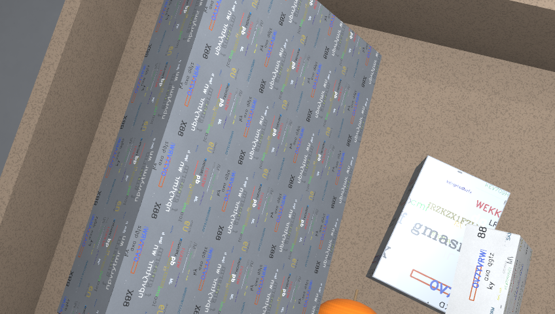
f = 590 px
[request] Tell me the distance from the viewpoint to the box at (433, 231).
1) 11.7 centimetres 2) 50.5 centimetres 3) 24.3 centimetres 4) 104.8 centimetres
[reply] 2
[request] Tell me the distance from the viewpoint to pixel (348, 209).
1) 123.2 centimetres 2) 57.7 centimetres
[reply] 2
[request] Tell me the distance from the viewpoint to pixel (421, 6).
1) 100.7 centimetres 2) 188.4 centimetres 3) 53.8 centimetres
[reply] 3
[request] Tell me the distance from the viewpoint to pixel (117, 161).
1) 84.9 centimetres 2) 41.7 centimetres
[reply] 2
[request] Tell me the distance from the viewpoint to pixel (413, 169).
1) 36.5 centimetres 2) 58.1 centimetres 3) 22.9 centimetres
[reply] 2
